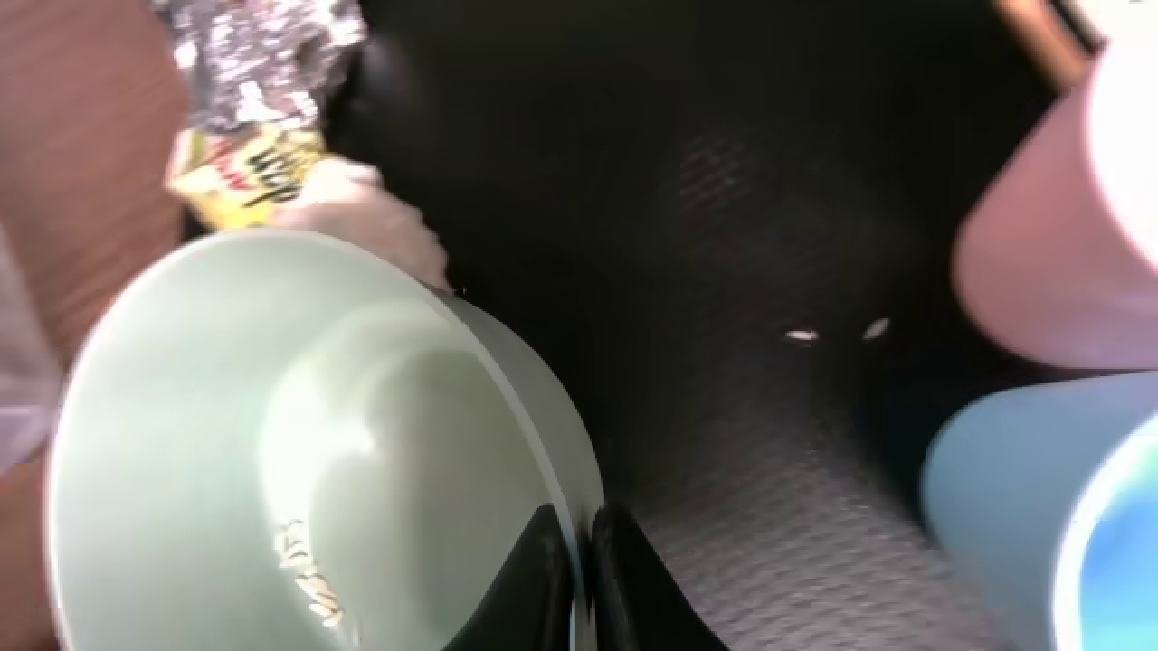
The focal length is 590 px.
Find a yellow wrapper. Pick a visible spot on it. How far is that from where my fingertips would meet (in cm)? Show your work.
Where the fingertips would meet: at (577, 534), depth ~ 9.5 cm
Yellow wrapper: at (236, 174), depth ~ 19.6 cm
Ahead = object depth - fingertip depth = 19.6 - 9.5 = 10.1 cm
Right of the fingertips ~ -11.5 cm
Down from the fingertips ~ -8.5 cm
Distance = sqrt(ahead**2 + right**2 + down**2) = sqrt(10.1**2 + (-11.5)**2 + (-8.5)**2) = 17.5 cm
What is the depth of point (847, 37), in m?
0.197
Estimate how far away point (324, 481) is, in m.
0.149
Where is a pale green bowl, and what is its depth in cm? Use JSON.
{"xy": [322, 434], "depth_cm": 14.9}
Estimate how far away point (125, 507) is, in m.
0.123
